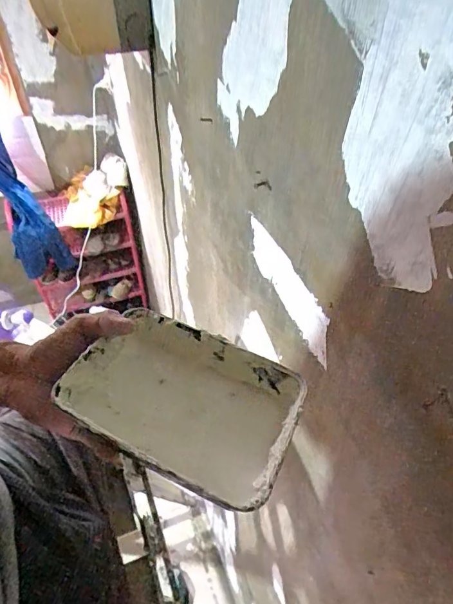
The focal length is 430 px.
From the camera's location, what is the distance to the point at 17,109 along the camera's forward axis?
213.8 centimetres

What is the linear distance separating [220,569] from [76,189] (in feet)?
6.560

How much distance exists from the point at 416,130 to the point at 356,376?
0.222 metres

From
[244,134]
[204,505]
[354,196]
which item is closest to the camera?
[354,196]

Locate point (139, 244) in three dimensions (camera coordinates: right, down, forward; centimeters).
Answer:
(-48.2, -31.9, 240.2)

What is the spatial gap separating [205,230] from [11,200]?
5.608ft

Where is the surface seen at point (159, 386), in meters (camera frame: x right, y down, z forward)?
(-0.057, 0.072, 0.373)

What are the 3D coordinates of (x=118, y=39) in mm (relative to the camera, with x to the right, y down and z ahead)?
(-210, -510, 844)

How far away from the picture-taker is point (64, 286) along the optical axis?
2.423m

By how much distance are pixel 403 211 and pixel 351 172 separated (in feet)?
0.193

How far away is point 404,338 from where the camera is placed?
0.315m

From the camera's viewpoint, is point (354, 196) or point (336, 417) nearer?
point (354, 196)

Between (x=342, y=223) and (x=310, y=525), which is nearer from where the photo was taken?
(x=342, y=223)

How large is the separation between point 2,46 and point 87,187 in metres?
0.700

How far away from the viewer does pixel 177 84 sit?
0.760m

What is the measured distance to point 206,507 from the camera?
6.602ft

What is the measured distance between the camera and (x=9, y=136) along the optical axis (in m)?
2.278

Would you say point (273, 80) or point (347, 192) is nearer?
point (347, 192)

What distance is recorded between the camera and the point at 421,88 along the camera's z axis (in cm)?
24.5

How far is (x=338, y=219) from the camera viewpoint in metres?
0.358

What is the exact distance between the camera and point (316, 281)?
42.4 centimetres

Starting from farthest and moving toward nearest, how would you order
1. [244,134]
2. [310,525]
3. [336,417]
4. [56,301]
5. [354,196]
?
1. [56,301]
2. [310,525]
3. [244,134]
4. [336,417]
5. [354,196]

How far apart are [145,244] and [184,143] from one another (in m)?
1.582
